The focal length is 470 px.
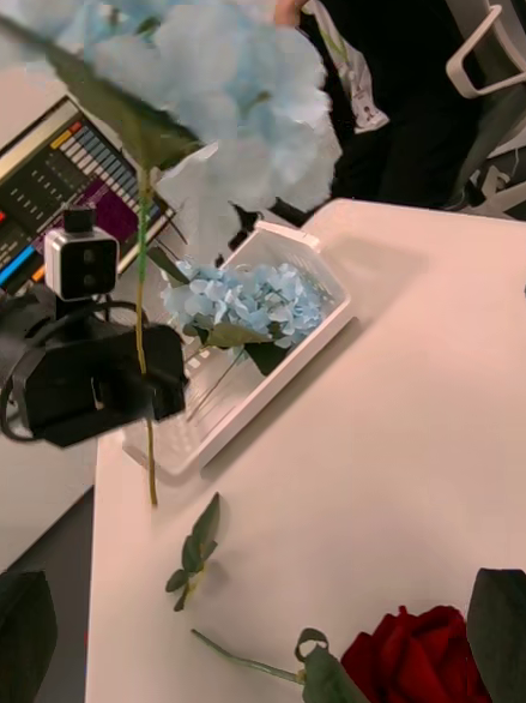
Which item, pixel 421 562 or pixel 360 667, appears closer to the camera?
pixel 360 667

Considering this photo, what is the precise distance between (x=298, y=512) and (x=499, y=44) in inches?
55.68

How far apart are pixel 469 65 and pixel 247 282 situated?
1023 millimetres

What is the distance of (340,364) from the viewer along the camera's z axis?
0.597 metres

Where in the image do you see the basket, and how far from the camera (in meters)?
(276, 384), 0.607 meters

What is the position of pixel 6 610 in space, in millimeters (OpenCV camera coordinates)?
(-47, 48, 84)

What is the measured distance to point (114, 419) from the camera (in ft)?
1.013

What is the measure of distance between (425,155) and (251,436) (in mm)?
1069

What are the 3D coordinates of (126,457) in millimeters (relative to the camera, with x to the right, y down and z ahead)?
(-252, 196, 860)

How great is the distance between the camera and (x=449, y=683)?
9.52 inches

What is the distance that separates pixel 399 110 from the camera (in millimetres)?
1309

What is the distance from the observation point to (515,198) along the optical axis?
1.592 metres

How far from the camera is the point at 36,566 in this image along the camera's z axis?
266.5 centimetres

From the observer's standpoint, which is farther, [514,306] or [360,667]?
[514,306]

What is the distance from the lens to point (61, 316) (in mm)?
314

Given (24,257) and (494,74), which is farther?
(24,257)

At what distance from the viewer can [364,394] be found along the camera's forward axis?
528 millimetres

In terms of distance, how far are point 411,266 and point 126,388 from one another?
45.6 centimetres
